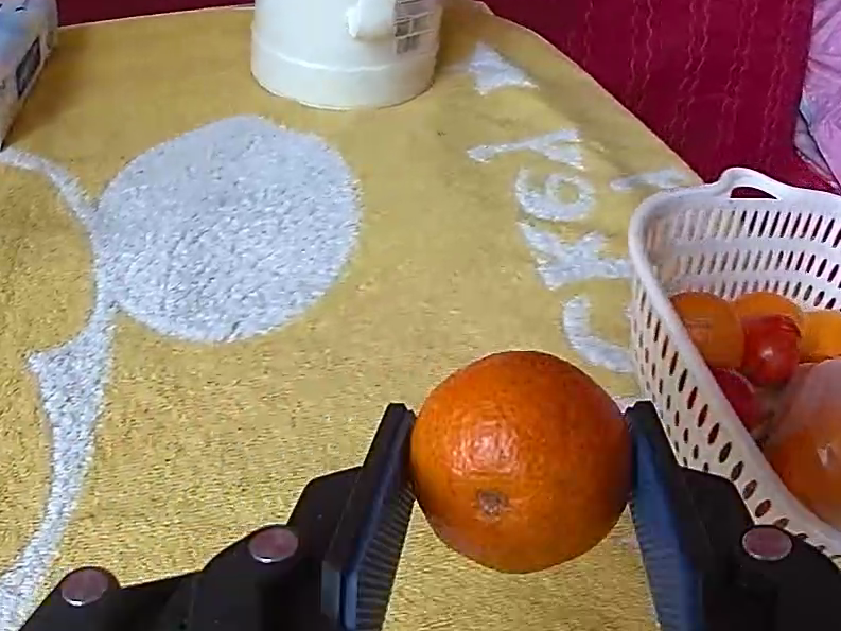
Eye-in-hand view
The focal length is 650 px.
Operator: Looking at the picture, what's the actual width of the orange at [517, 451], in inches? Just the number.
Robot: 1.5
